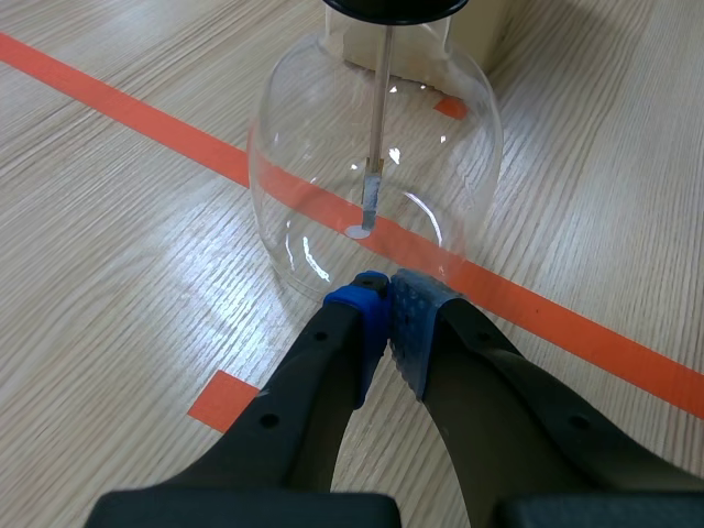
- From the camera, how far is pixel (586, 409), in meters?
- 0.079 meters
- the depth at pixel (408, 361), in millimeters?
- 132 millimeters
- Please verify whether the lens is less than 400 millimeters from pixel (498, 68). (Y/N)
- Y
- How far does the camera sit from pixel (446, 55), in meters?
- 0.256 meters
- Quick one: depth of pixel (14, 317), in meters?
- 0.177 meters
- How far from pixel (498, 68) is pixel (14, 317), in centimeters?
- 30.4 centimeters
